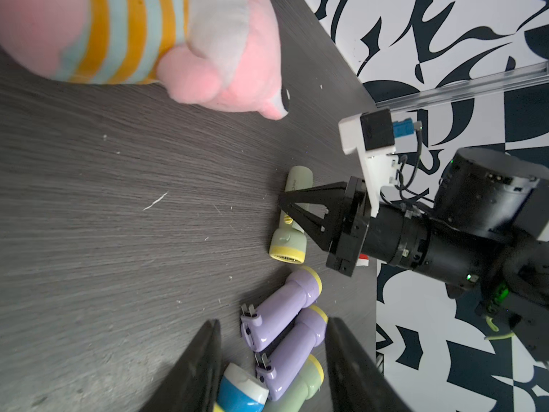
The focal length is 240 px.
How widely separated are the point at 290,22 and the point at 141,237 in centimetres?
35.4

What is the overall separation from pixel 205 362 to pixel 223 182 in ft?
0.644

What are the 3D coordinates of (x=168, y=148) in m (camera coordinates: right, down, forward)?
(-0.093, -0.048, 0.207)

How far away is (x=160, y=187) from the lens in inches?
7.93

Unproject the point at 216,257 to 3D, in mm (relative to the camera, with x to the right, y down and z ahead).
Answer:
(-60, 49, 251)

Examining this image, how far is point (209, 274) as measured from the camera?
0.244 m

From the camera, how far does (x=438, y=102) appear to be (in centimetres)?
73.5

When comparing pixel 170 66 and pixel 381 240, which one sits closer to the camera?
pixel 170 66

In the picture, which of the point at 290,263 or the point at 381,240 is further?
the point at 290,263

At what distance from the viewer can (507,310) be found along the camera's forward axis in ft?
0.665

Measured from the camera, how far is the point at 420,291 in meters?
0.735

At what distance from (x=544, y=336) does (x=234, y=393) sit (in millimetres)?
252

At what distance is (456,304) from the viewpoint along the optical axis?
0.682 m

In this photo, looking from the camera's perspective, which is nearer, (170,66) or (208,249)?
(170,66)

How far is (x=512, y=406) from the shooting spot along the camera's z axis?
0.608m

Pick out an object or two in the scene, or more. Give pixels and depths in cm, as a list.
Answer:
- lone pale green flashlight [289, 239]: 30.1 cm

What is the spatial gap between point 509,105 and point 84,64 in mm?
909

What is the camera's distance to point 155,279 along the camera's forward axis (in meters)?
0.200
